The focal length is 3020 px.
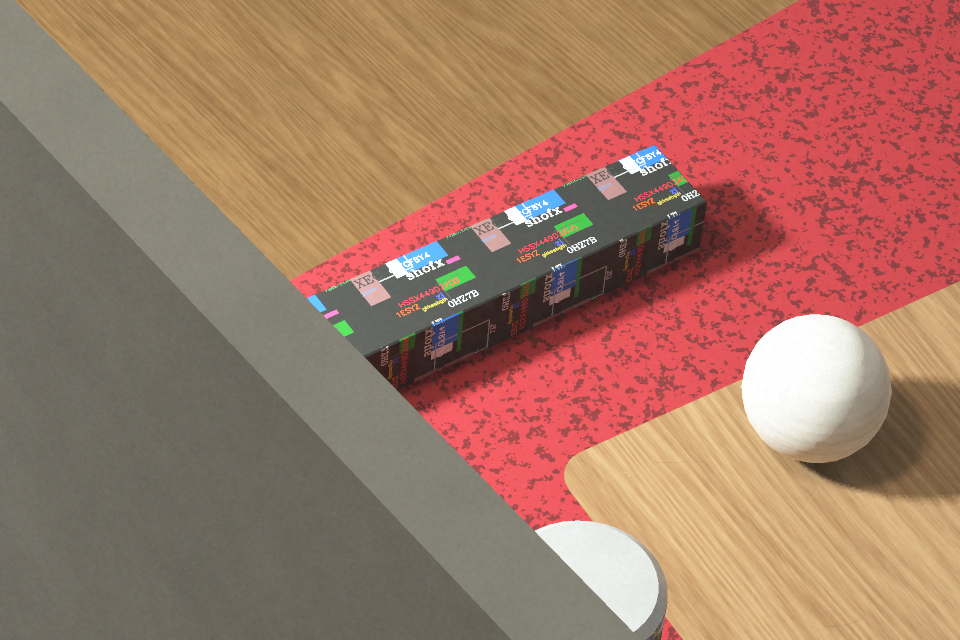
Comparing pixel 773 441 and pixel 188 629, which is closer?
pixel 188 629

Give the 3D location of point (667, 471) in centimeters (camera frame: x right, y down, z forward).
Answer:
(8.5, 6.8, 136.1)

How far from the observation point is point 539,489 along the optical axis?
4.434ft

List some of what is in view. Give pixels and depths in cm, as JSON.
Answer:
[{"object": "ball", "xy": [816, 388], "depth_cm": 132.1}]

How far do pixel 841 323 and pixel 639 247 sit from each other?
12.0 centimetres

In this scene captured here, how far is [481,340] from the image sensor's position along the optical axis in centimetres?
139.5

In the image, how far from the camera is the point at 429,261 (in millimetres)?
1388

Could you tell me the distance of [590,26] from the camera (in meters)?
2.878

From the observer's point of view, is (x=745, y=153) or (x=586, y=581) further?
(x=745, y=153)

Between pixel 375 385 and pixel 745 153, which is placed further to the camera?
pixel 745 153

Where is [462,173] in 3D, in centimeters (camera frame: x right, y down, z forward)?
(-1.6, -13.3, 274.4)

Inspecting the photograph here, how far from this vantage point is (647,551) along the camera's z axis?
118.4 cm

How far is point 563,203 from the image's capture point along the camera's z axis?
1.417 metres

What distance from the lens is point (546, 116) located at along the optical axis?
279.7 centimetres

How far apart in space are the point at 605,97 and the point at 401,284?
1459 millimetres

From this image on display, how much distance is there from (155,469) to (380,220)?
6.601 ft

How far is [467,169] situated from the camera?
274.7 centimetres

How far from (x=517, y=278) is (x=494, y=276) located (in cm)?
1.1
